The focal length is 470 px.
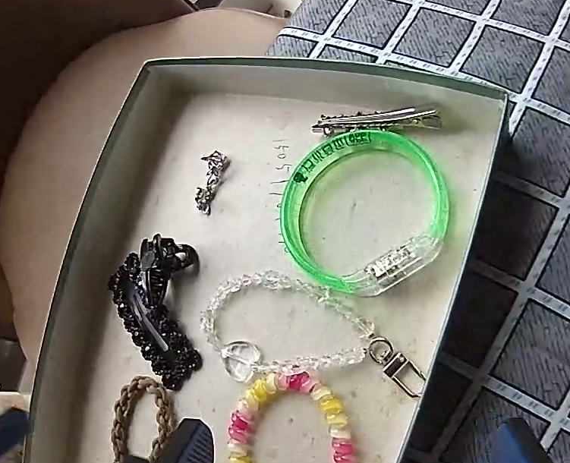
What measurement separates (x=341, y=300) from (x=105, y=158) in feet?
0.538

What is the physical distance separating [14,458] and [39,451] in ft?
1.773

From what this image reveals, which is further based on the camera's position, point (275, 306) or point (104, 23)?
point (104, 23)

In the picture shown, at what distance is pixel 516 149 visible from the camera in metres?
0.198

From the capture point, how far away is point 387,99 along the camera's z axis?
0.218 meters

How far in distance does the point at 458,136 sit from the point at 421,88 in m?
0.030

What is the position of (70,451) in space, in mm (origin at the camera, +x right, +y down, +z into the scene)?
(-148, 137, 263)

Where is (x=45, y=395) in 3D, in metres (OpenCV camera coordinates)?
(-0.152, 0.093, 0.250)

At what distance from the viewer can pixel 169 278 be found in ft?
0.825

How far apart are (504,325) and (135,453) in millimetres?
210

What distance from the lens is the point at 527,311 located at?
17.7 centimetres

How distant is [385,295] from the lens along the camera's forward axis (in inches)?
7.96

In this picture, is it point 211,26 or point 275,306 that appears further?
point 211,26

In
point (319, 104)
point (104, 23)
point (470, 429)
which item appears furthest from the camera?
point (104, 23)

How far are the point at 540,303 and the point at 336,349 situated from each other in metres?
0.093

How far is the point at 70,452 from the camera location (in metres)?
0.263

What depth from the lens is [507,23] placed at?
217mm

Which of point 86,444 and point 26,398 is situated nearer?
point 86,444

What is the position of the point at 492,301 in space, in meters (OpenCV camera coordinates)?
(0.088, 0.029, 0.185)

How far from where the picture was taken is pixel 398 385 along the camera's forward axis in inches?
7.44

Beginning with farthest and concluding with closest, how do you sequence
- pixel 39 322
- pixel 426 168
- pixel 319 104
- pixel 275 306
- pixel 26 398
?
pixel 26 398 > pixel 39 322 > pixel 319 104 > pixel 275 306 > pixel 426 168

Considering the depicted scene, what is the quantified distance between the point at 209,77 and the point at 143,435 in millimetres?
207

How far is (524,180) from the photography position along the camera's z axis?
0.632 feet
